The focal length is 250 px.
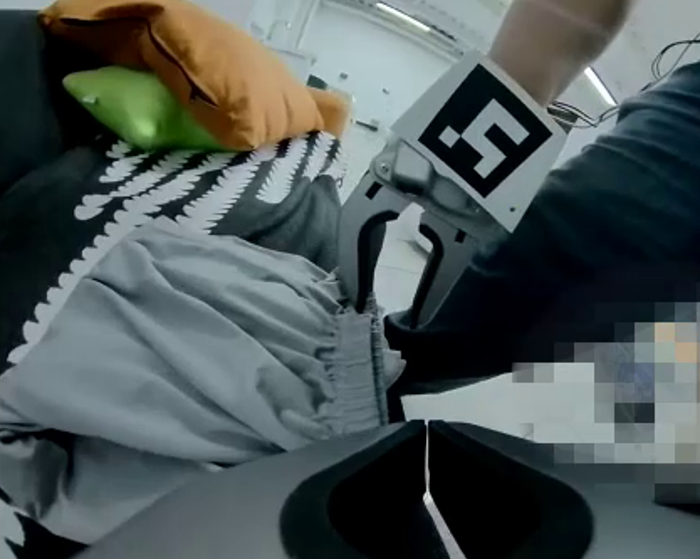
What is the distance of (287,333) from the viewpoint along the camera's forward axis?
16.9cm

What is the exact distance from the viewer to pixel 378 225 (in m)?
0.198

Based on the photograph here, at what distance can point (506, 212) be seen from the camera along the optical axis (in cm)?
12.2

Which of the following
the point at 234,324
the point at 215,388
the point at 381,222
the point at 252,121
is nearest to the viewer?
the point at 215,388

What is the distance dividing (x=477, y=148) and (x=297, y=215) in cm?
26.5

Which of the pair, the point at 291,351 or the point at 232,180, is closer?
the point at 291,351

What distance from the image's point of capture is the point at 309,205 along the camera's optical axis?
37.1 cm

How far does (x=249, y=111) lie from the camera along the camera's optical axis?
308 mm

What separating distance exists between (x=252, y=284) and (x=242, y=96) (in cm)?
26.8

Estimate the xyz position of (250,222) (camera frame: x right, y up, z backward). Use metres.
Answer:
(-0.113, 0.064, -0.293)

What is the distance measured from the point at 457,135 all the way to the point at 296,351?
0.513ft

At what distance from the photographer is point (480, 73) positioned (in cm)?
9.1

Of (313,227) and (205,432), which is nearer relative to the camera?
(205,432)

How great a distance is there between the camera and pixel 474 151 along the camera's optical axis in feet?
0.367

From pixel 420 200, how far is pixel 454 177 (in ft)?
0.121

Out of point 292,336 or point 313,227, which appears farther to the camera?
point 313,227

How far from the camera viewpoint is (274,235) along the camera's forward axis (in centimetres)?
28.9

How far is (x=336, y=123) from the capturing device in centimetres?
64.3

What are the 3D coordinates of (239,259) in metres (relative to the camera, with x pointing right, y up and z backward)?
(-0.091, 0.017, -0.212)

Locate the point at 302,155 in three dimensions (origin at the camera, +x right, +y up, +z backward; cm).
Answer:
(-10.4, 25.3, -51.3)

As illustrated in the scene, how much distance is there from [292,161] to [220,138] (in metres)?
0.154

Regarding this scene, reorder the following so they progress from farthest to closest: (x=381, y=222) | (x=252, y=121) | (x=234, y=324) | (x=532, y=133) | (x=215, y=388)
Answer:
(x=252, y=121) > (x=381, y=222) > (x=234, y=324) > (x=215, y=388) > (x=532, y=133)

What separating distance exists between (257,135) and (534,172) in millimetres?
347
